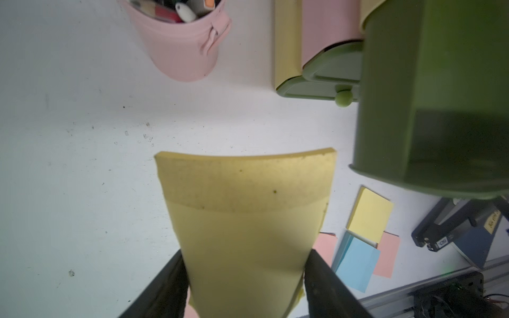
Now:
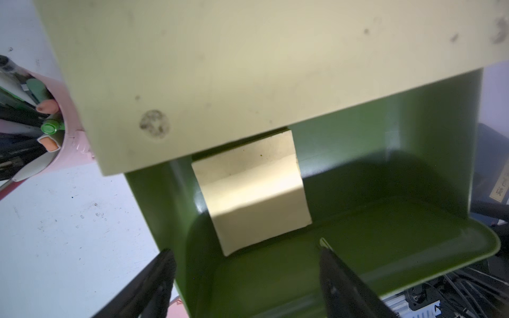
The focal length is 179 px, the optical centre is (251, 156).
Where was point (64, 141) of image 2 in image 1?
[219, 5]
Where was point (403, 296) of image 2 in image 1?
[412, 313]
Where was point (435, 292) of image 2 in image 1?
[441, 311]
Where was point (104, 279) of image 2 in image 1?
[123, 218]
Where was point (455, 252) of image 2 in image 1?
moved
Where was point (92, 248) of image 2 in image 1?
[124, 175]
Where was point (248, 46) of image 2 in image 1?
out of view
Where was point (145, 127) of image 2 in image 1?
out of view
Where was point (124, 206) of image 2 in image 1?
[179, 137]
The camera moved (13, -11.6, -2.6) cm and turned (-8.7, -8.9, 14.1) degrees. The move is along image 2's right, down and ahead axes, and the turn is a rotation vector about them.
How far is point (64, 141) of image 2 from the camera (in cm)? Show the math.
In image 1: (219, 5)
Lens distortion: small, but non-square pixels can throw off triangulation
Depth ≈ 15.7 cm
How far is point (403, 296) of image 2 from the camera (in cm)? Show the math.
In image 1: (412, 313)
Lens distortion: small, but non-square pixels can throw off triangulation
Depth ≈ 36.7 cm
